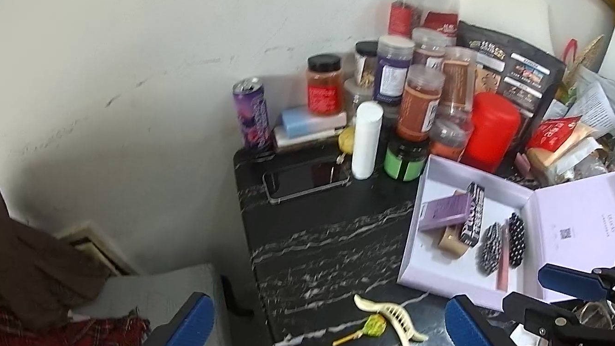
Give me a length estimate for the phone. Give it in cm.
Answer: 15.2 cm
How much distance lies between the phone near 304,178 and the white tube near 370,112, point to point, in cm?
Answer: 16.5 cm
